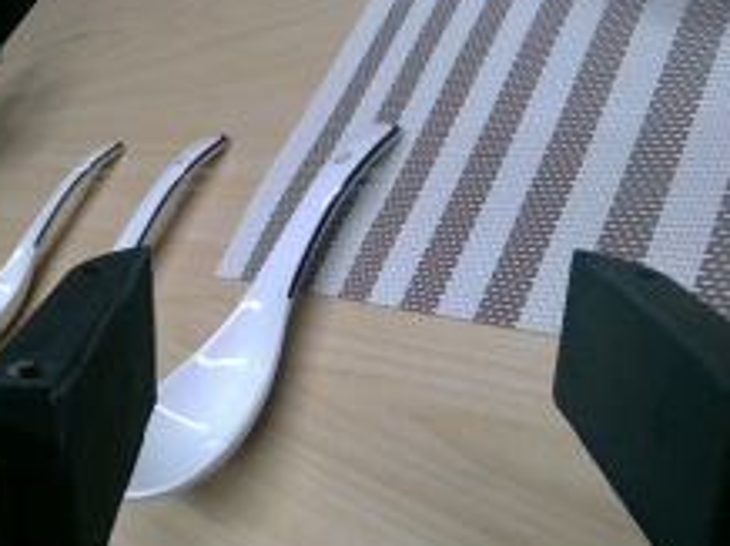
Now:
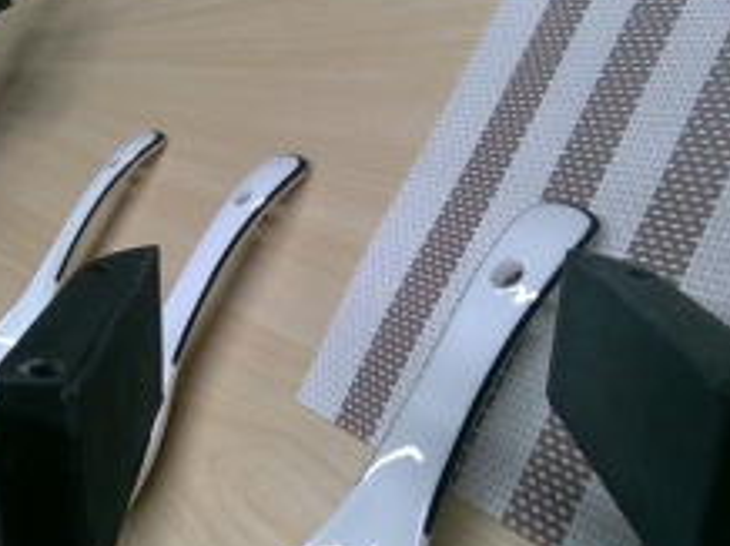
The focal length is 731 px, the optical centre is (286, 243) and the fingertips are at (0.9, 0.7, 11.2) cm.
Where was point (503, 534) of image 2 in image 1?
[340, 303]
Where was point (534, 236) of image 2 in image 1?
[364, 139]
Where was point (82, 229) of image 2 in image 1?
[53, 214]
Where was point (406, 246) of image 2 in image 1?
[289, 169]
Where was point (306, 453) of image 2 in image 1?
[219, 301]
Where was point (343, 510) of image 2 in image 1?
[228, 322]
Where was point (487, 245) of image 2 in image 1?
[339, 157]
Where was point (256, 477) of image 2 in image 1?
[185, 326]
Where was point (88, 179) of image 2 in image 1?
[58, 183]
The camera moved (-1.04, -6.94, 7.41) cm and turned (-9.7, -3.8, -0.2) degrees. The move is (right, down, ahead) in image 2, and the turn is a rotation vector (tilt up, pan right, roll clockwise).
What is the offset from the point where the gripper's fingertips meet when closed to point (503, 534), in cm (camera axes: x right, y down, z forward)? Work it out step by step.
Same point in image 1: (340, 303)
Lens distortion: small
With the camera's turn undone = (340, 303) rotated by (9.7, 3.8, 0.2) degrees = (389, 179)
Shift in y = 179 - 534 = -355 px
Pixels from centre = 179 - 243 = -64 px
Depth = (focal length * move down - pixels from centre * move ahead) / shift = (731 * (-6.94) - (-64) * 7.41) / (-355) = (-5073.14 - (-474.24)) / (-355) = -4598.9 / (-355) = 13.0 cm
Right of the camera = (x - centre x) * depth / focal length = (503 - 286) * 13.0 / 731 = 3.9 cm
Down from the camera = (y - centre y) * depth / focal length = (534 - 243) * 13.0 / 731 = 5.2 cm
From the fingertips = (right, down, depth) - fingertips = (3.9, 5.2, 13.0) - (0.9, 0.7, 11.2) = (3.0, 4.5, 1.8) cm
Would the fingertips close on that exact spot? no
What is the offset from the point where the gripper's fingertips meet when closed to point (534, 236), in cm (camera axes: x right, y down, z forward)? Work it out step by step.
Same point in image 1: (364, 139)
Lens distortion: small
With the camera's turn undone = (364, 139) rotated by (9.7, 3.8, 0.2) degrees = (418, 7)
Shift in y = 7 - 236 = -229 px
Pixels from centre = 7 - 243 = -236 px
Depth = (focal length * move down - pixels from centre * move ahead) / shift = (731 * (-6.94) - (-236) * 7.41) / (-229) = (-5073.14 - (-1748.76)) / (-229) = -3324.38 / (-229) = 14.5 cm
Right of the camera = (x - centre x) * depth / focal length = (534 - 286) * 14.5 / 731 = 4.9 cm
Down from the camera = (y - centre y) * depth / focal length = (236 - 243) * 14.5 / 731 = -0.1 cm
From the fingertips = (right, down, depth) - fingertips = (4.9, -0.1, 14.5) - (0.9, 0.7, 11.2) = (4.0, -0.8, 3.3) cm
Would the fingertips close on that exact spot? no
